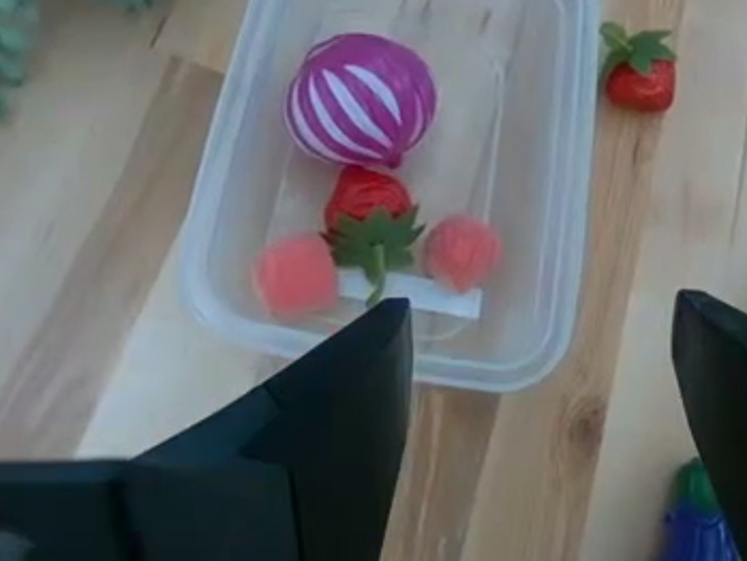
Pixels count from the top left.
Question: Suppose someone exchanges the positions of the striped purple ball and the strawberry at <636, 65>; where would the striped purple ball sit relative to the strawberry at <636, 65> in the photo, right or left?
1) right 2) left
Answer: 1

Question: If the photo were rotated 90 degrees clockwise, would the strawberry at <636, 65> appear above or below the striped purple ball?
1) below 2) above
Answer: 1

